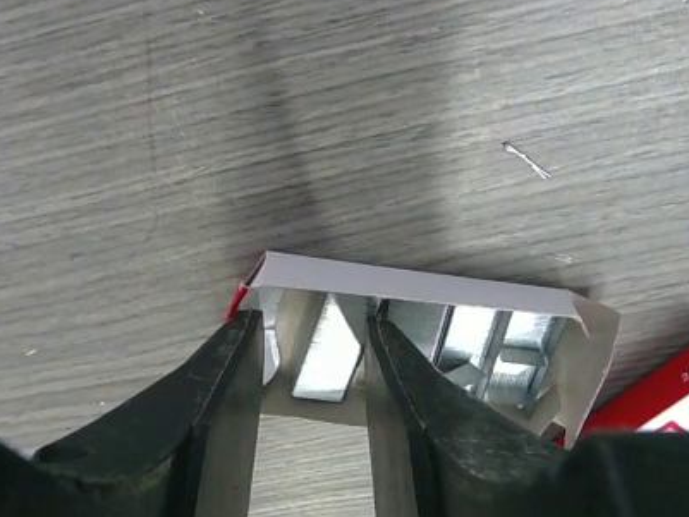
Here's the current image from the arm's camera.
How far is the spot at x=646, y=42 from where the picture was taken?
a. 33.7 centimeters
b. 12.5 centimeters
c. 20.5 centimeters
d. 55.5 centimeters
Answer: b. 12.5 centimeters
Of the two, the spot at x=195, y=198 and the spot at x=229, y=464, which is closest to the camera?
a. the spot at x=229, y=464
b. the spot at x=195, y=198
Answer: a. the spot at x=229, y=464
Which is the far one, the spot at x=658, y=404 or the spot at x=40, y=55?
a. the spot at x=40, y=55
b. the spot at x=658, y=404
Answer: b. the spot at x=658, y=404
